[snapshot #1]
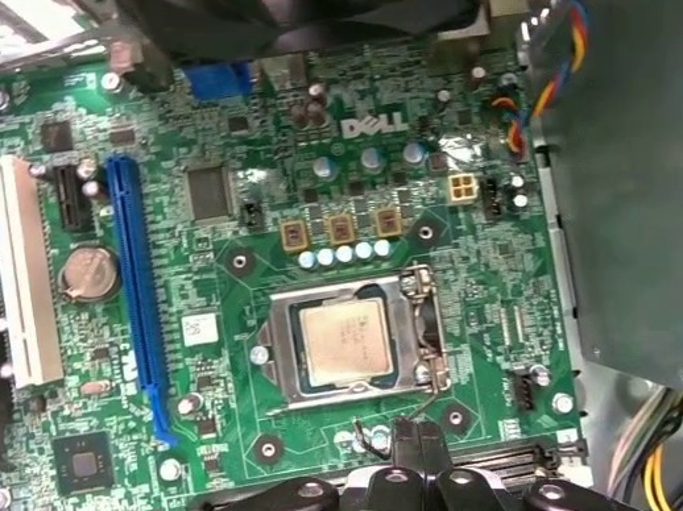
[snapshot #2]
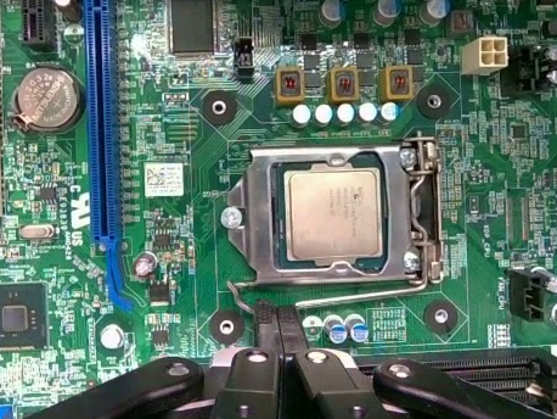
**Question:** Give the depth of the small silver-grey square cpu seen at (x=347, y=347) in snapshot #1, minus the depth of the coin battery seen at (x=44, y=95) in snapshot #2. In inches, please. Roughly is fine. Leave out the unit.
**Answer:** 2

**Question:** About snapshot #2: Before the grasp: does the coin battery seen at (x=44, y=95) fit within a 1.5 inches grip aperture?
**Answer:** Yes.

